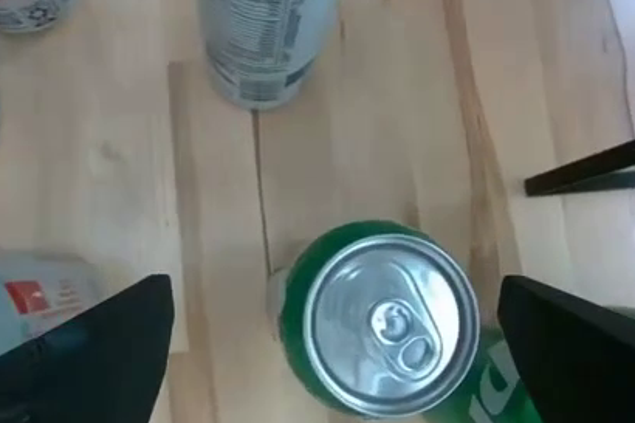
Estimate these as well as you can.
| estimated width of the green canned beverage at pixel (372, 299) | 61 mm |
